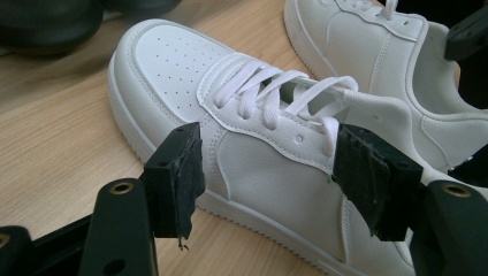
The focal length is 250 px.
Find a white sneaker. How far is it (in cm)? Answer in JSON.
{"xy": [183, 82], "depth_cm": 15.4}
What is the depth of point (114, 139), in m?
0.182
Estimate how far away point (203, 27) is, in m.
0.271
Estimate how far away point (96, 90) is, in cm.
19.5
